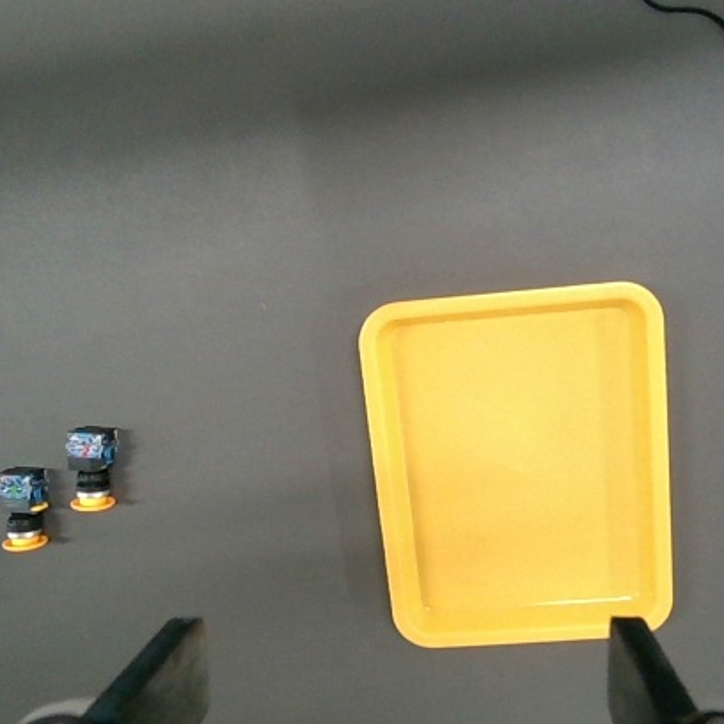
The true width of the yellow tray near (519,401) is 26.3 centimeters.
